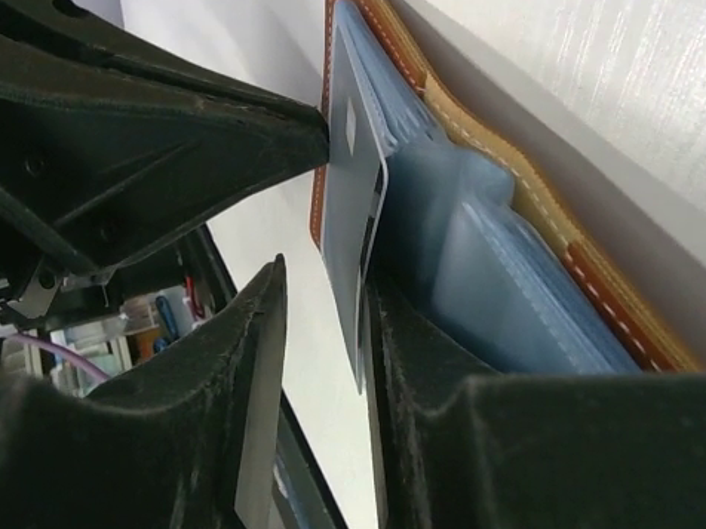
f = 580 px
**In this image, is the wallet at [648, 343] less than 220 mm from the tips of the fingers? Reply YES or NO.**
YES

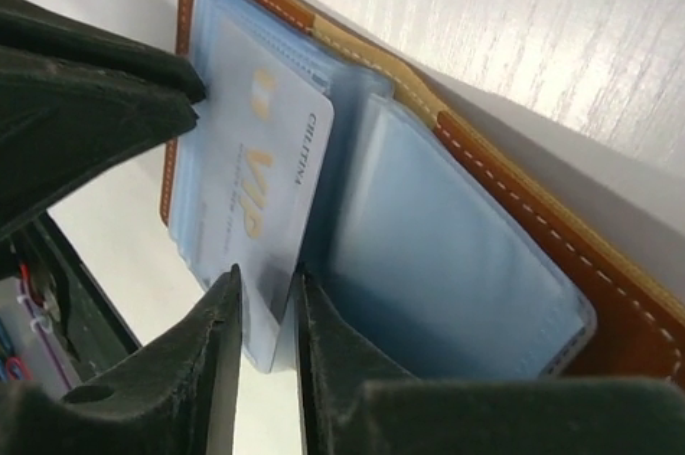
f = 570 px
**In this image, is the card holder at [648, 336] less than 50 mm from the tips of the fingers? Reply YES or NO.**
NO

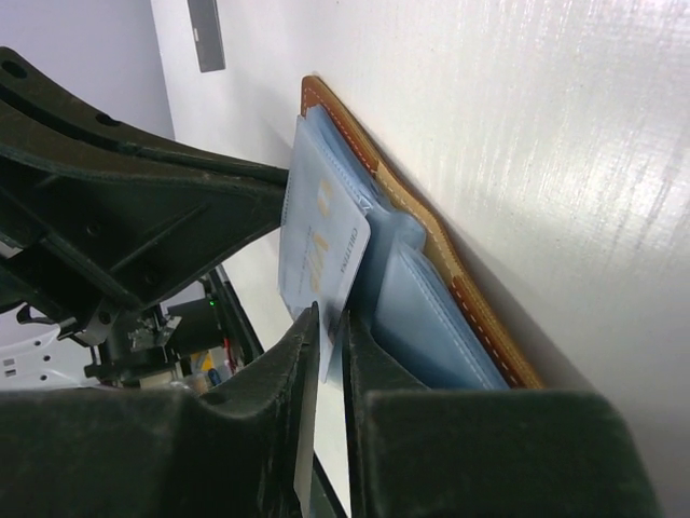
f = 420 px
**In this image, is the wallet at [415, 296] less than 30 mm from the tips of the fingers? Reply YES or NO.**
NO

